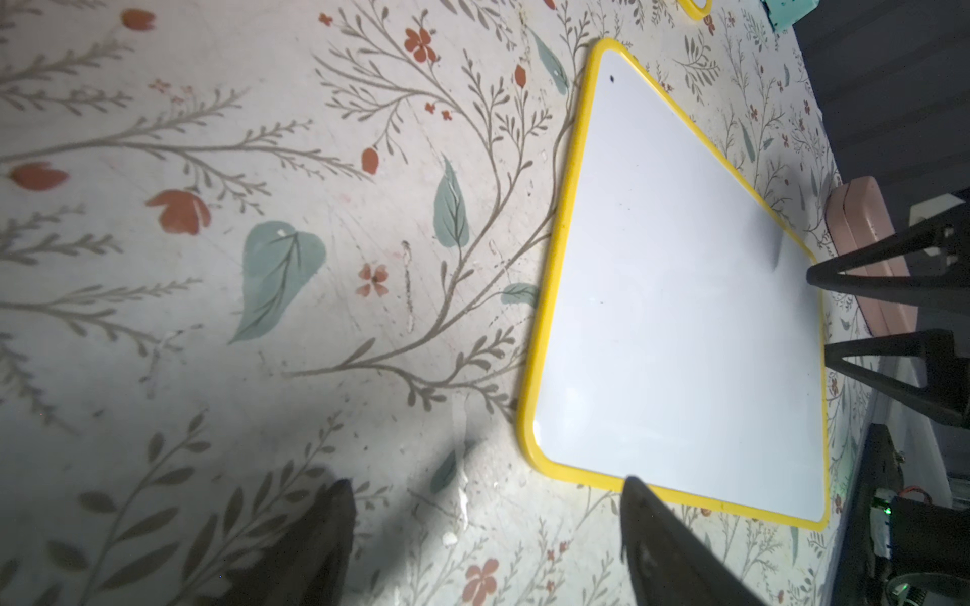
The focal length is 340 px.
Question: Is the closest approach of the TCP's axis to the floral table cover @ (281, 175) within 39 millimeters? Return a boolean.
Answer: false

Question: Tell me how much farther the gripper must advance to line up with the whiteboard @ (672, 390). I need it in millimeters. Digits only.
Answer: 78

Question: The floral table cover @ (281, 175) is how far from the camera? I need it in millimeters. Digits only.
Answer: 98

Question: How much do the fingers need to go left or right to get in line with the whiteboard @ (672, 390)? I need it in millimeters. Digits only. Positive means right.
Answer: 99

